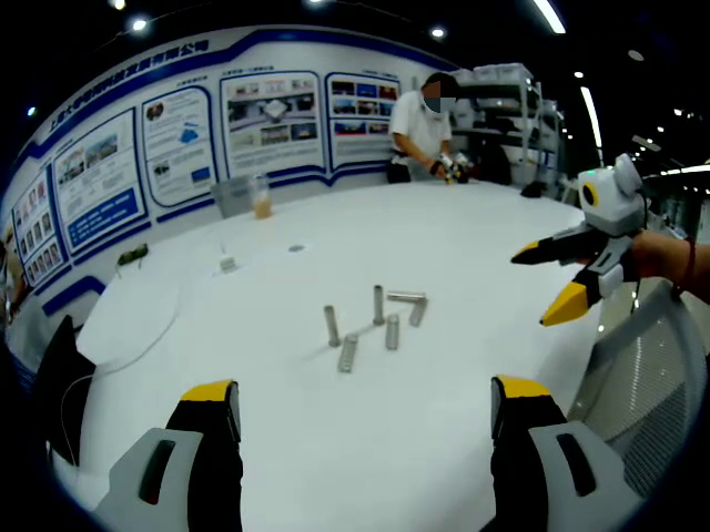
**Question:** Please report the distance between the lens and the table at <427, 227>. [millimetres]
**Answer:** 643 millimetres

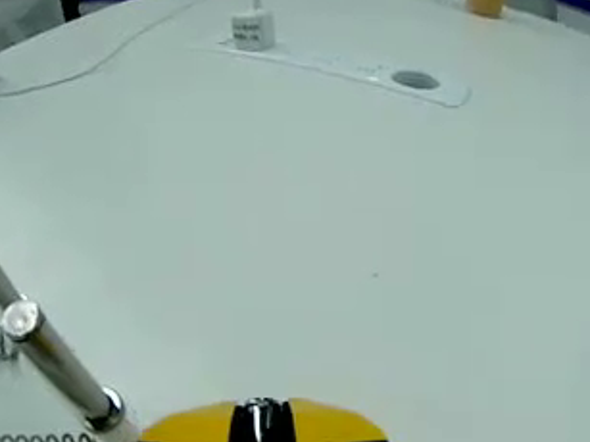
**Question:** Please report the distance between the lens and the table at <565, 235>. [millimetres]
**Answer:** 181 millimetres

